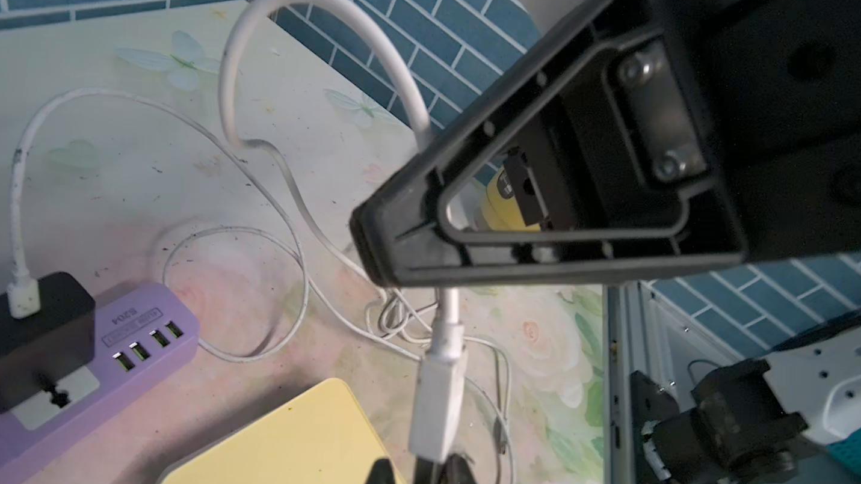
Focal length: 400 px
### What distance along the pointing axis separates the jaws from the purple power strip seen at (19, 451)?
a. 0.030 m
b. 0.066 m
b. 0.066 m

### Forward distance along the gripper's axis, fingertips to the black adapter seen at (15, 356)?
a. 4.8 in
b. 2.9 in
b. 2.9 in

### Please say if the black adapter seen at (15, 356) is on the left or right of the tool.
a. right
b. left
b. left

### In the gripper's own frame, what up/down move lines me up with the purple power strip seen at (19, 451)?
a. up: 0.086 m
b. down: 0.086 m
b. down: 0.086 m

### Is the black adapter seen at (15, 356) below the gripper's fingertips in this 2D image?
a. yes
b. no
b. no

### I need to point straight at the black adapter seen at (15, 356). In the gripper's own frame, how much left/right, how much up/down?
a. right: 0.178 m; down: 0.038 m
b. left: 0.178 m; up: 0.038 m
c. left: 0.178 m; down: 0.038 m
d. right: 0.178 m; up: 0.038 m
c. left: 0.178 m; down: 0.038 m

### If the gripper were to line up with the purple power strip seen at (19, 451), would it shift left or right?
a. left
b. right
a. left

